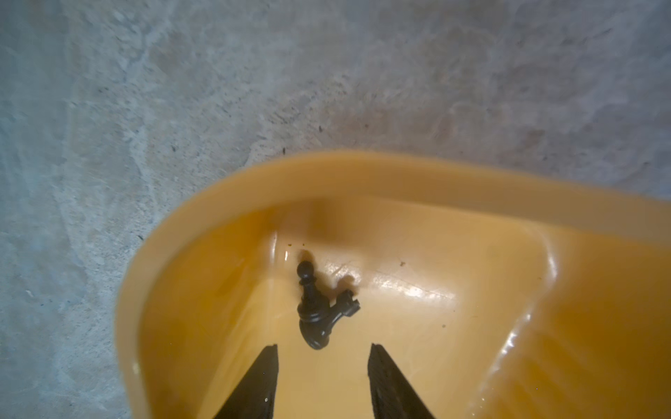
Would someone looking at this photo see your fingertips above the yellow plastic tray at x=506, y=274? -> no
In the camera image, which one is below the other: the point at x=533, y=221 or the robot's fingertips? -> the robot's fingertips
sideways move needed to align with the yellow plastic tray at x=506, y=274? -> right: 85 millimeters
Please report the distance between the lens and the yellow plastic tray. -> approximately 107 millimeters
